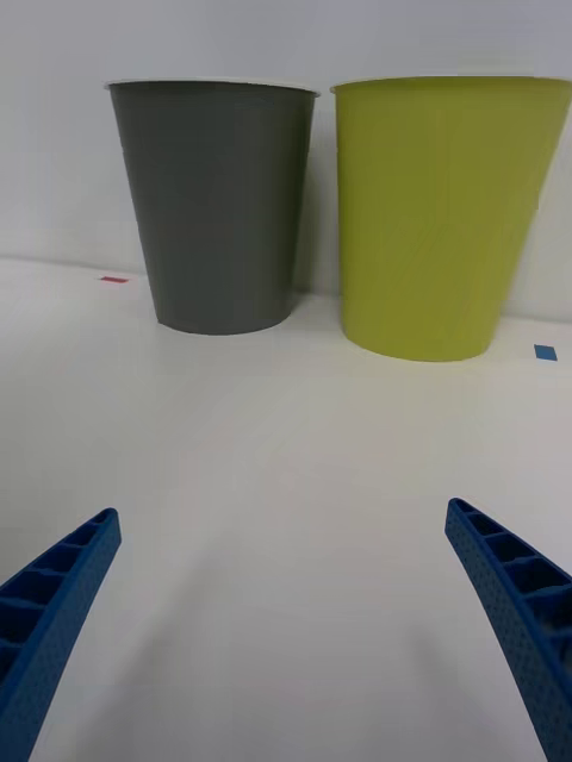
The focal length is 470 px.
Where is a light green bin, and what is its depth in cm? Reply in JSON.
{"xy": [437, 205], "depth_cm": 37.4}
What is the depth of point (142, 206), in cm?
45.5
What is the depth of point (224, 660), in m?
0.187
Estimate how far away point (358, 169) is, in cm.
40.1
